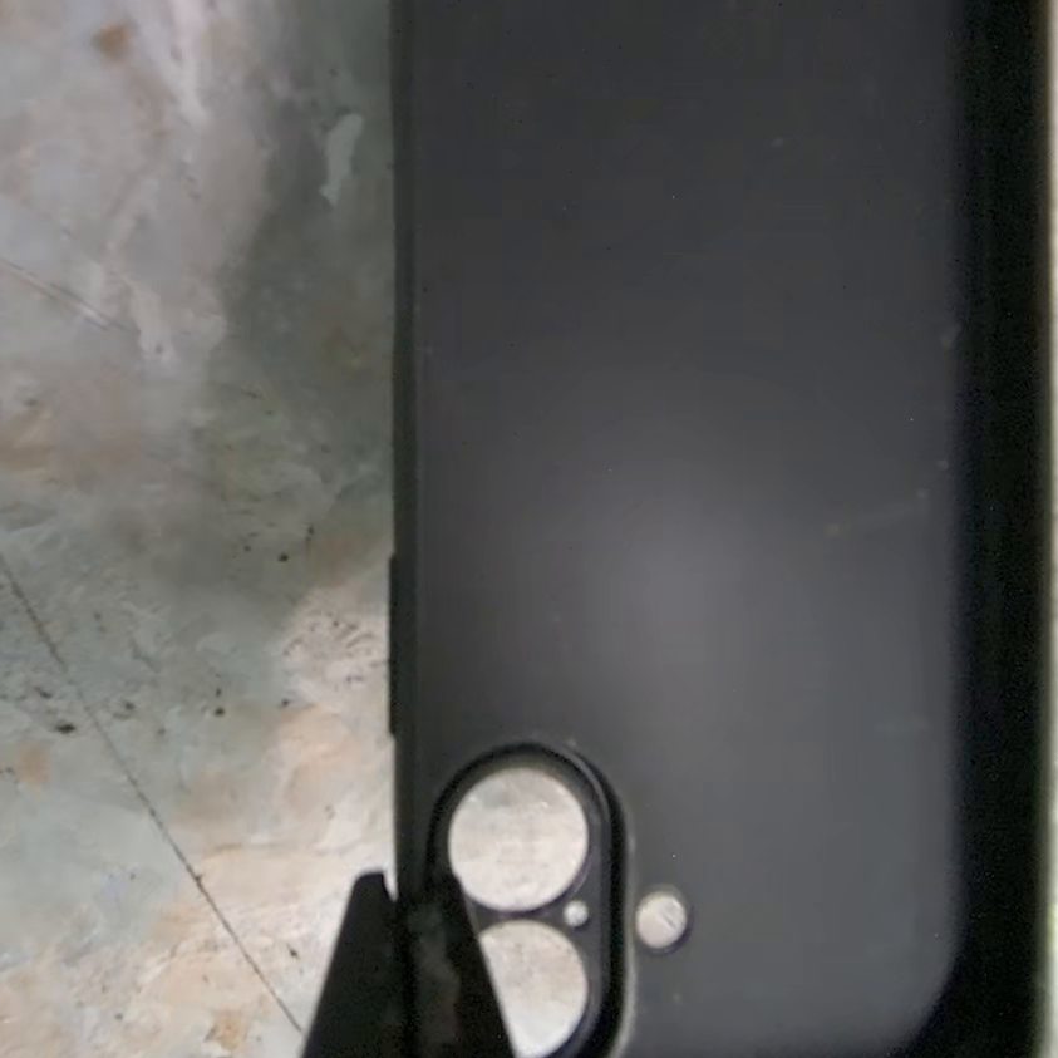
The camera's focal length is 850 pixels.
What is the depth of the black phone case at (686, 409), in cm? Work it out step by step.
True size ≈ 8.0 cm
Edges: (396, 410), (1048, 408)
Size in pixels = √((1048 − 396)² + (410 − 408)²) = 652 px
Depth = focal length × true size / size in pixels = 850 × 8.0 / 652 = 10.4 cm
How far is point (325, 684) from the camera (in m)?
0.134
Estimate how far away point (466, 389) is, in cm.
9.7
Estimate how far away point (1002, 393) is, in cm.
10.4
